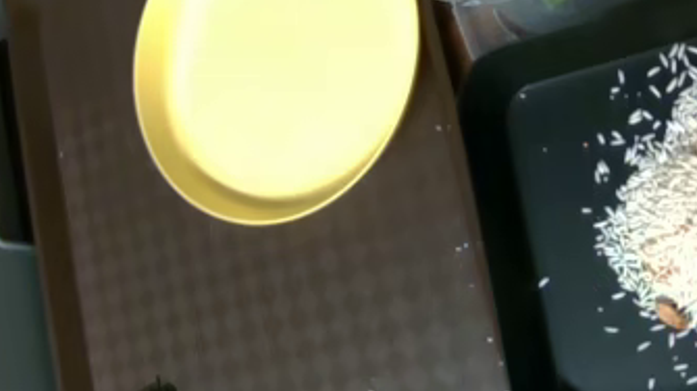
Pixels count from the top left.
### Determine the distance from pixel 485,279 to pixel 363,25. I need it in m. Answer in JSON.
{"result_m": 0.150}

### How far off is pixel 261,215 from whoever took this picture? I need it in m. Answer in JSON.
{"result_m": 0.376}

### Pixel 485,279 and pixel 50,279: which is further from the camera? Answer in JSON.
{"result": "pixel 50,279"}

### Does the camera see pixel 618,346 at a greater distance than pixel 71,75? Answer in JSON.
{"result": false}

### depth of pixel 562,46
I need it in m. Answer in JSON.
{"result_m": 0.298}

